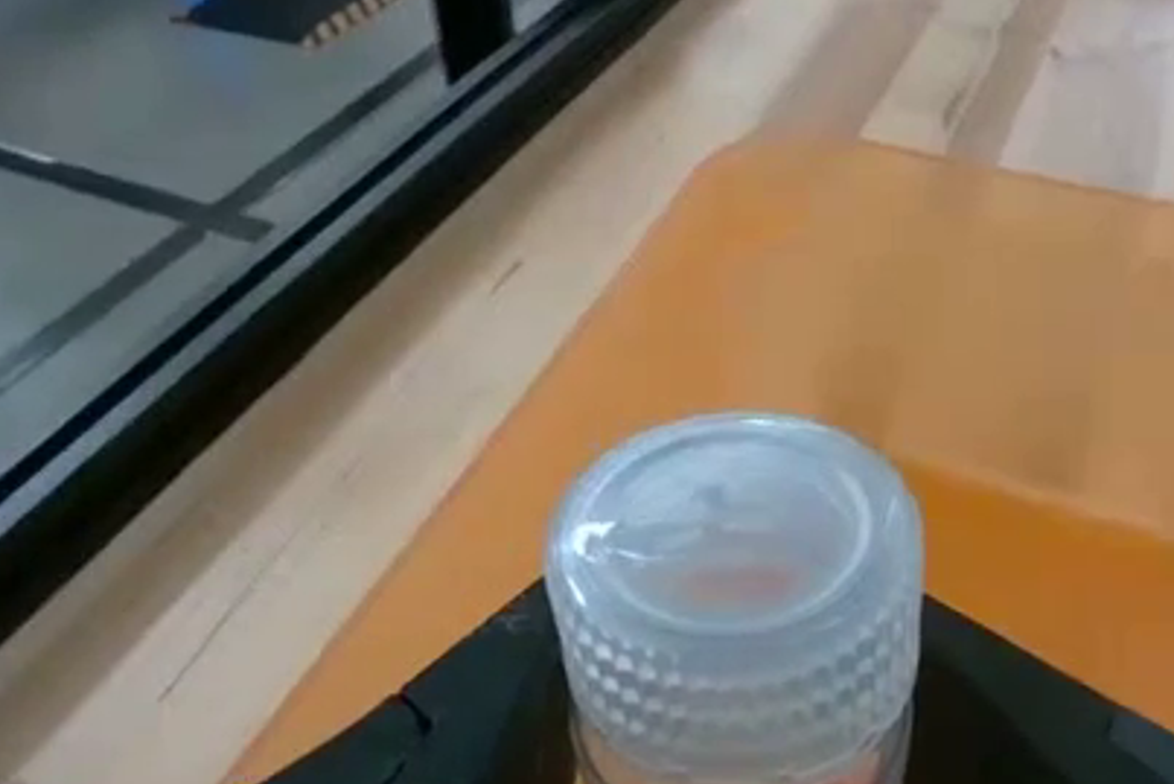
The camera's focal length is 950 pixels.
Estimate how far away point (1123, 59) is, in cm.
33.5
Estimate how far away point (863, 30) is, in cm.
36.0
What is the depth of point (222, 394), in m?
0.224
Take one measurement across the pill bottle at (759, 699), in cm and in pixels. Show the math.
Physical size ≈ 3.1 cm
Endpoints: (572, 699), (913, 699)
Apparent size = 913 - 572 = 341 px
